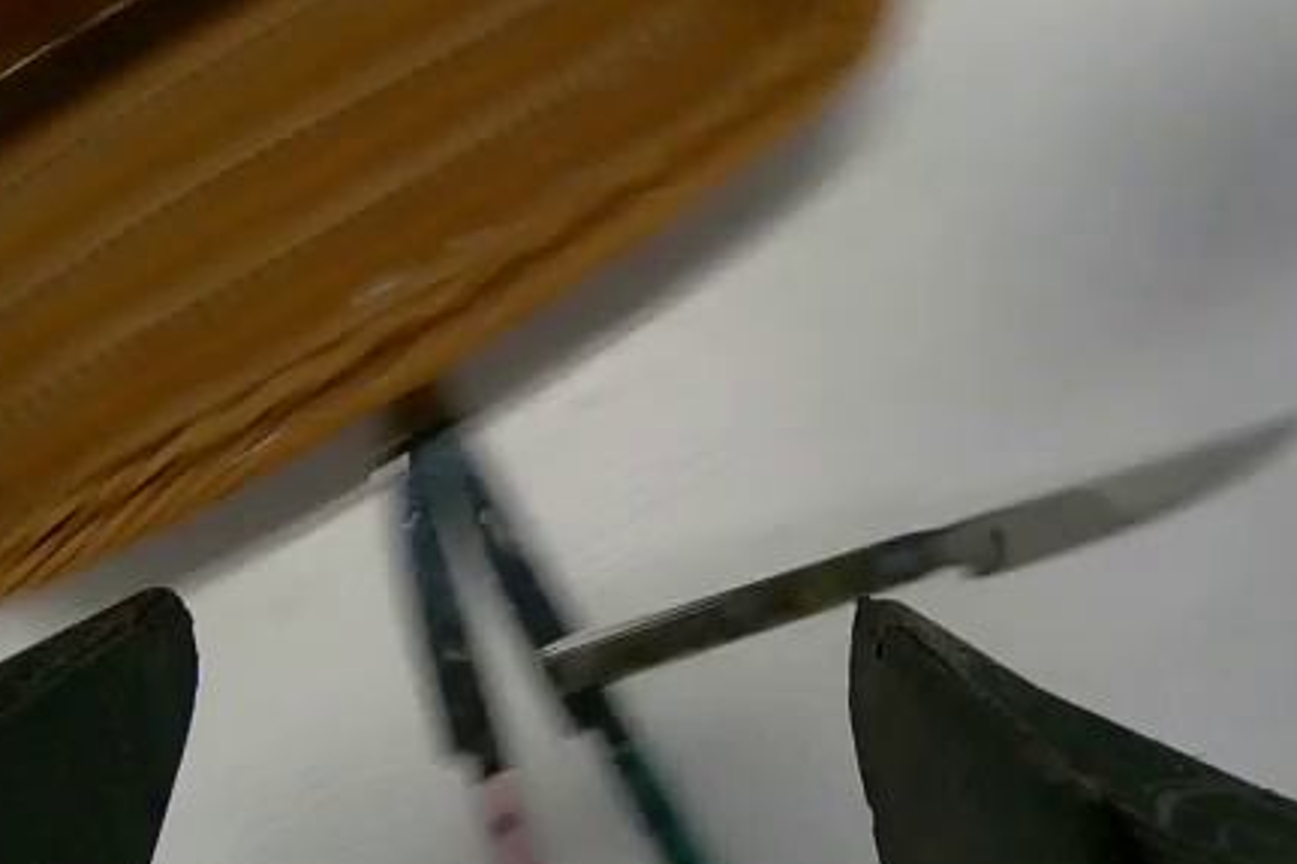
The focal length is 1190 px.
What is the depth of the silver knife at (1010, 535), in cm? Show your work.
Real size ≈ 21.6 cm
Opposite edges: (548, 677), (1276, 454)
Size in pixels = √((1276 - 548)² + (677 - 454)²) = 761 px
Distance from the camera = focal length × real size / size in pixels = 1190 × 21.6 / 761 = 33.8 cm
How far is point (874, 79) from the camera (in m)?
0.330
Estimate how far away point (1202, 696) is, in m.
0.334
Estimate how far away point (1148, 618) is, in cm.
33.4
